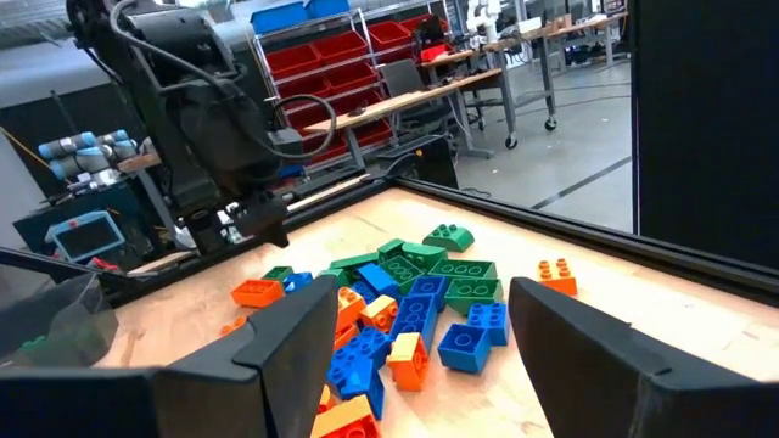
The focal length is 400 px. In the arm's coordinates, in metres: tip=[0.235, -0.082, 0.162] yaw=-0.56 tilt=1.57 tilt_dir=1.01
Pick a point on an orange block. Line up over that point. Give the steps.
Orange block: pixel (555, 278)
Where the gripper would land: below the picture
Offset right in the picture ≈ 0.096 m
Offset up in the picture ≈ 0.225 m
Picture right, in the arm's axes = (cos(yaw), sin(yaw)) = (cos(-0.56), sin(-0.56)) = (0.847, -0.531)
Picture up, in the arm's axes = (-sin(yaw), cos(yaw)) = (0.531, 0.847)
Move = offset right · picture right + offset up · picture up = 0.096 · (0.847, -0.531) + 0.225 · (0.531, 0.847) = (0.201, 0.140) m
New position = tip + move = (0.235, -0.082) + (0.201, 0.140) = (0.436, 0.058) m
Length of the move = √(0.201² + 0.140²) = 0.245 m
Lined up before the move (within 0.02 m)? 0.245 ≥ 0.02, so no
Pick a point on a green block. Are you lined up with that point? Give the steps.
Green block: pixel (453, 237)
Where the gripper would land: below the picture
Offset right in the picture ≈ 0.020 m
Offset up in the picture ≈ 0.363 m
Picture right, in the arm's axes = (cos(yaw), sin(yaw)) = (cos(-0.56), sin(-0.56)) = (0.847, -0.531)
Picture up, in the arm's axes = (-sin(yaw), cos(yaw)) = (0.531, 0.847)
Move = offset right · picture right + offset up · picture up = 0.020 · (0.847, -0.531) + 0.363 · (0.531, 0.847) = (0.210, 0.297) m
New position = tip + move = (0.235, -0.082) + (0.210, 0.297) = (0.445, 0.215) m
Length of the move = √(0.210² + 0.297²) = 0.364 m
Lined up (within 0.02 m)? 0.364 ≥ 0.02, so no
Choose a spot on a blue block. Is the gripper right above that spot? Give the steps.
Blue block: pixel (464, 347)
Where the gripper would land: below the picture
Offset right in the picture ≈ -0.001 m
Offset up in the picture ≈ 0.160 m
Picture right, in the arm's axes = (cos(yaw), sin(yaw)) = (cos(-0.56), sin(-0.56)) = (0.847, -0.531)
Picture up, in the arm's axes = (-sin(yaw), cos(yaw)) = (0.531, 0.847)
Move = offset right · picture right + offset up · picture up = -0.001 · (0.847, -0.531) + 0.160 · (0.531, 0.847) = (0.084, 0.136) m
New position = tip + move = (0.235, -0.082) + (0.084, 0.136) = (0.319, 0.054) m
Length of the move = √(0.084² + 0.136²) = 0.160 m
Lined up (within 0.02 m)? 0.160 ≥ 0.02, so no
